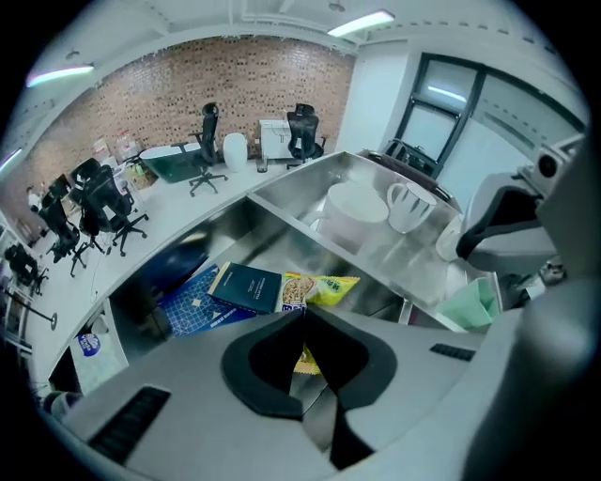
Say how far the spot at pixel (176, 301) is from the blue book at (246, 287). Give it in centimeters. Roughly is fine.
It's about 10cm.
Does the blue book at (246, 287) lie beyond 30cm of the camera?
nope
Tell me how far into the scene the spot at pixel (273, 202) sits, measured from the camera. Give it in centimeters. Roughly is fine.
It's roughly 24cm from the lens.
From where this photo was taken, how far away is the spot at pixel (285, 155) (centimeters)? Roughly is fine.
It's 251cm away.
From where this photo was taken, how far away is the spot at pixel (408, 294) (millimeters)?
It's 112mm away.
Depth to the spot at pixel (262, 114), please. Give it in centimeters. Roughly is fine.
215cm, roughly.
